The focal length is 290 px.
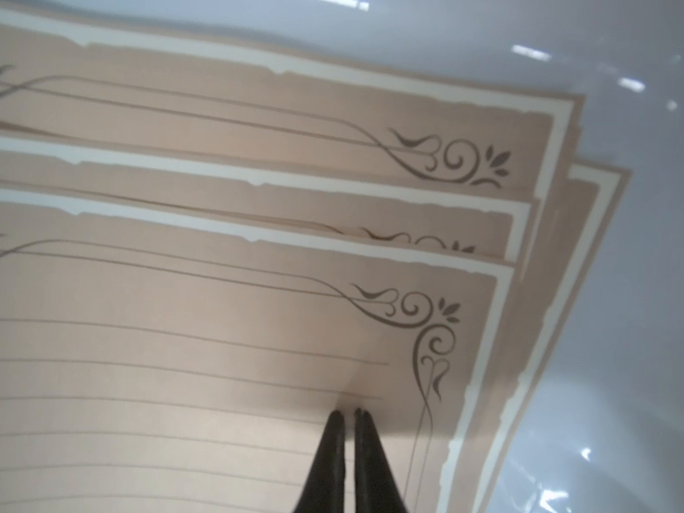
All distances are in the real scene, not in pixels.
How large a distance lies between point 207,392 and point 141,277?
1.45 inches

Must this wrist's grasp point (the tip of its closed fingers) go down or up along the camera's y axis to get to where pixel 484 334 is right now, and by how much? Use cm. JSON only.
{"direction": "up", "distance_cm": 3.1}

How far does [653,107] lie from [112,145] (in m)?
0.13

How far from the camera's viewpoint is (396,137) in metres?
0.07

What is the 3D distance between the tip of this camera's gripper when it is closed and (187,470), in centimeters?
5.5

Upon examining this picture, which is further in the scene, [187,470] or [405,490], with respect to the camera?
[187,470]

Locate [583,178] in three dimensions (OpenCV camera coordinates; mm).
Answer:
(59, -18, 69)

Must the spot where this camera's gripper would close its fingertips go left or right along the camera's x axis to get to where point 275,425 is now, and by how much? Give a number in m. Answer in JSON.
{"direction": "left", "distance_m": 0.023}

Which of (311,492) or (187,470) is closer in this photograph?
(311,492)

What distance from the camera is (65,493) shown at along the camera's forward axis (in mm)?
100

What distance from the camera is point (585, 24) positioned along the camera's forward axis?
2.45 inches

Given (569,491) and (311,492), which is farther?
(569,491)

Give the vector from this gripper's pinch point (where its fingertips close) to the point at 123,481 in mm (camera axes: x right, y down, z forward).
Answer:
(-76, 19, 3)

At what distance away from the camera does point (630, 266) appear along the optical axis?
73 mm

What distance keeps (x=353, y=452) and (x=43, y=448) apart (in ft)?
0.33

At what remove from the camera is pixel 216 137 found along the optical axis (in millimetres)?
71

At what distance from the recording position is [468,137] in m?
0.07

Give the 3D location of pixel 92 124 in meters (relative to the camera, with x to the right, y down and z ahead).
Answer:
(-0.061, -0.030, 0.072)

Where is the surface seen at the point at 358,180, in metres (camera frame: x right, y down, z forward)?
(0.004, -0.018, 0.072)

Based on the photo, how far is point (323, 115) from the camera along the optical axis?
6.9cm

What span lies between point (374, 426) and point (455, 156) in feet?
0.23

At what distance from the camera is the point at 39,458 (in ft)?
0.32

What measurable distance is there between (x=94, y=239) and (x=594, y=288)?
0.13m

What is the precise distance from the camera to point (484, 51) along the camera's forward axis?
0.212 ft

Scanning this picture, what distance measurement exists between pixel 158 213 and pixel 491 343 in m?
0.10
